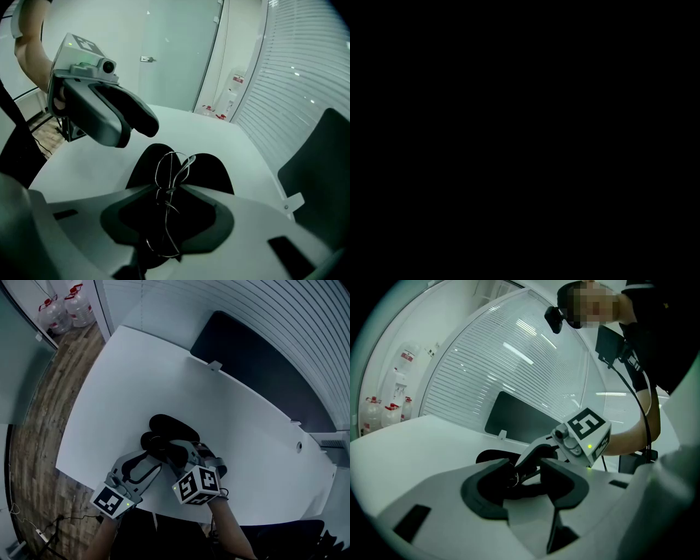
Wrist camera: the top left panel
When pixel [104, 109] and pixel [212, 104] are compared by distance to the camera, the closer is pixel [104, 109].
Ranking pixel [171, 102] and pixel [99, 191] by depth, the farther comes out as pixel [171, 102].
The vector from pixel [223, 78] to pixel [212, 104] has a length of 17.1 inches.
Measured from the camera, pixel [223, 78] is 45.1 inches away.
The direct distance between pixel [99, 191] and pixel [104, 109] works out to 4.6 inches.
